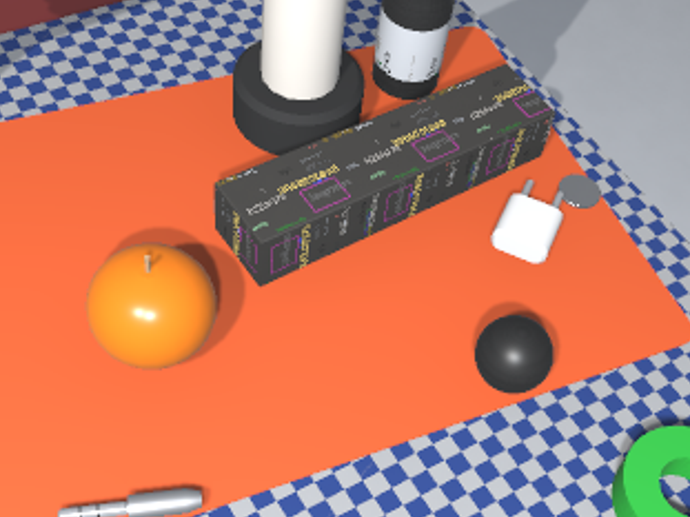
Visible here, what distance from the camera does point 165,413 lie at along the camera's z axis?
50.8 centimetres

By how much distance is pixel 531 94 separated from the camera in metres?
0.618

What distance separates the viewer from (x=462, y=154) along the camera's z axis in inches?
22.96

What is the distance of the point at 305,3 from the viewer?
1.802ft

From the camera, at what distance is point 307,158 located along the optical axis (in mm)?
569

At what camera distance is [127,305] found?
483 millimetres

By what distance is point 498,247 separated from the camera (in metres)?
0.588
